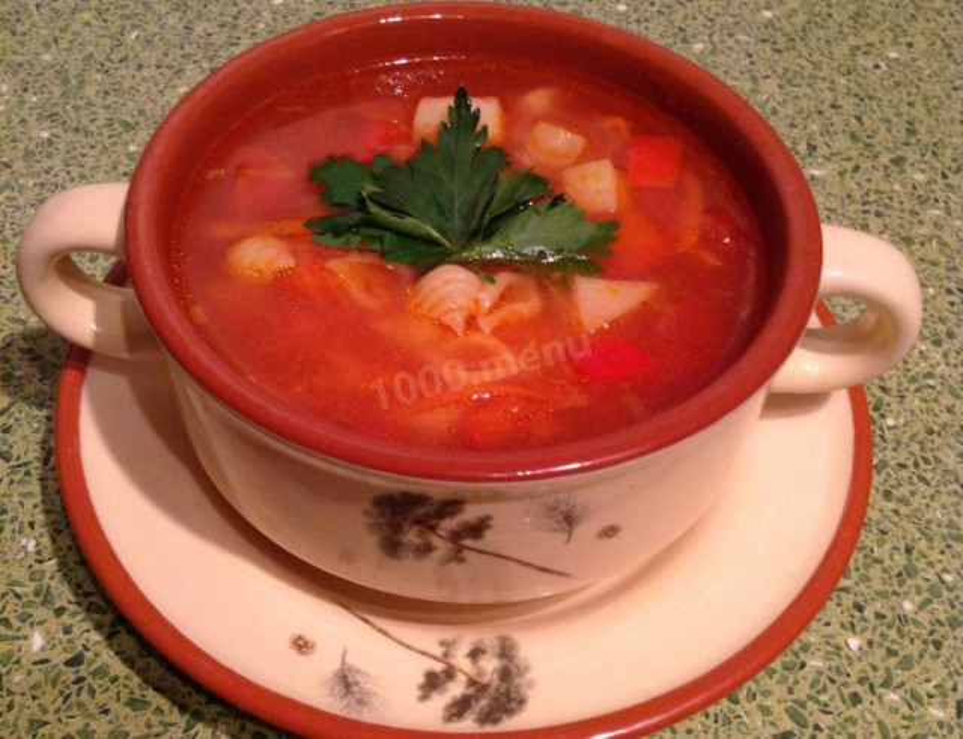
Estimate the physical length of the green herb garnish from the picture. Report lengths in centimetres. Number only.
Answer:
5.9
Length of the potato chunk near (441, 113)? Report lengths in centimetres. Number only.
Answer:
1.8
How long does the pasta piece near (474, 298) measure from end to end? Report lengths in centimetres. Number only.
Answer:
2.3
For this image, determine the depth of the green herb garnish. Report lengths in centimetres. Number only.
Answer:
29.9
